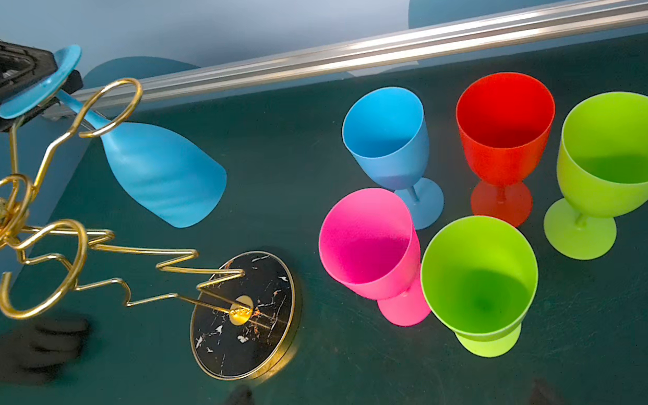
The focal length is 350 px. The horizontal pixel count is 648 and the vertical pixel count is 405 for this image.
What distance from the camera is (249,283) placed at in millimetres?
510

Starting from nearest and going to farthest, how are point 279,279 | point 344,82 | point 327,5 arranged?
point 279,279, point 327,5, point 344,82

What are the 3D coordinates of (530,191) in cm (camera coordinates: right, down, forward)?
(26.2, -1.3, 40.8)

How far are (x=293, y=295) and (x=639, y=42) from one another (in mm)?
582

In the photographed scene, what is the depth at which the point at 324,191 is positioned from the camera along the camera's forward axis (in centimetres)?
54.7

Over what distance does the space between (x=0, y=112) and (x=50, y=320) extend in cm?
44.1

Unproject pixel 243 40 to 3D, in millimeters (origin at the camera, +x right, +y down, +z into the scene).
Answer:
(-132, -263, 638)

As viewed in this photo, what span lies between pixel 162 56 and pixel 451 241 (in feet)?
2.174

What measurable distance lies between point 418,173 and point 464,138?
0.072 meters

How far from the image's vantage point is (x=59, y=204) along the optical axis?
33.10 inches

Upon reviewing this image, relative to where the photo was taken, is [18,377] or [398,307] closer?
[398,307]

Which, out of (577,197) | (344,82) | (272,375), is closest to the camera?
(577,197)

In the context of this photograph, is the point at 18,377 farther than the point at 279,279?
Yes

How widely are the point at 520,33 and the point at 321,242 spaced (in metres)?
0.389

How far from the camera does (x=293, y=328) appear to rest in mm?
460

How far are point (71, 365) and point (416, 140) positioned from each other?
613 millimetres

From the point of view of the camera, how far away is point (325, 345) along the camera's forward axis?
442 mm

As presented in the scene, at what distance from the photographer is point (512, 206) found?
0.406m

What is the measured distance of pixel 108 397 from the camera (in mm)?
551

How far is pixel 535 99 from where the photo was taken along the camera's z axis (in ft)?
0.972

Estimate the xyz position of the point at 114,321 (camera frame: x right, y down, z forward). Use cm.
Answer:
(-31.8, 17.4, 61.4)

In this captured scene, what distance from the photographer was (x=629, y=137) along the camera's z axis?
263mm

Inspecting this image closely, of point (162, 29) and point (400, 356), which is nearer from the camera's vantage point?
point (400, 356)
